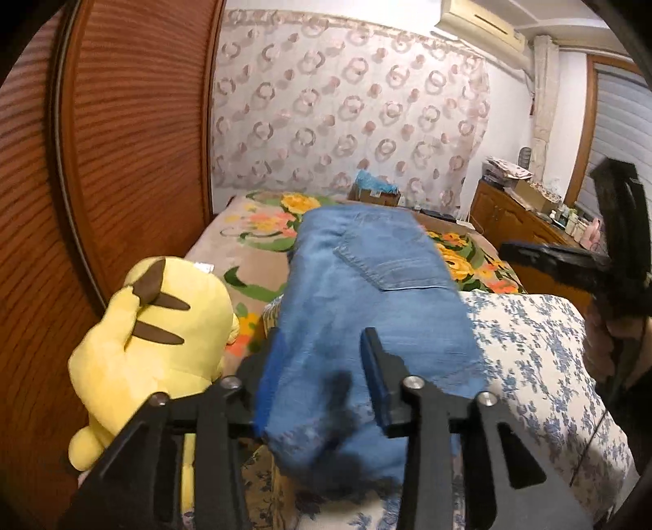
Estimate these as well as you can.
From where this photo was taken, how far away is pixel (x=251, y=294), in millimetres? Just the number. 605
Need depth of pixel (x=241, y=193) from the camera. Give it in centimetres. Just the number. 193.9
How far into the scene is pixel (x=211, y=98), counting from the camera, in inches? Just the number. 30.4
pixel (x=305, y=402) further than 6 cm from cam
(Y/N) Y
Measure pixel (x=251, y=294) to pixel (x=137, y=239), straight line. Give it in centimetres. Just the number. 36.2
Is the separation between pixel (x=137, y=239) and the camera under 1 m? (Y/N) Y
